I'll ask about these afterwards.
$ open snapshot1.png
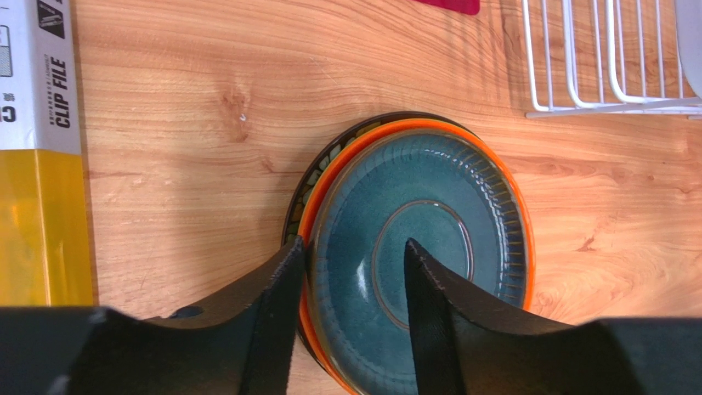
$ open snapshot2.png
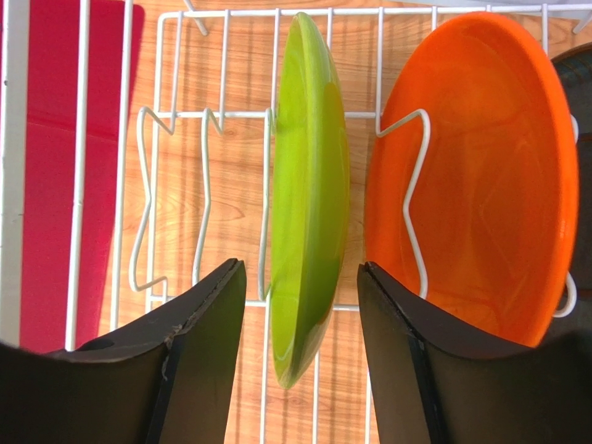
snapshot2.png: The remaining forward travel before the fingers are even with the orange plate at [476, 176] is 2.1 cm.
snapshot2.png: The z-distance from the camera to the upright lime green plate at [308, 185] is 10.8 cm.
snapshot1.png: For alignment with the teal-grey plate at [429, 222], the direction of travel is right.
